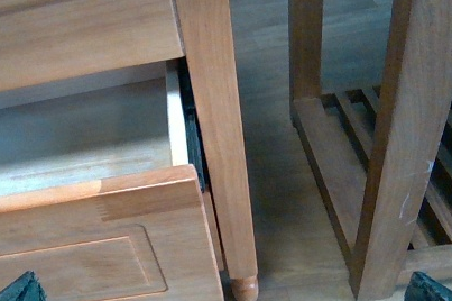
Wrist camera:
Where along the depth axis is the drawer near <72, 188>, counting from the camera, in millimetres? The drawer near <72, 188> sits about 266 mm away.
How far sideways must you move the gripper to be aligned with the drawer near <72, 188>, in millimetres? Around 71 mm left.
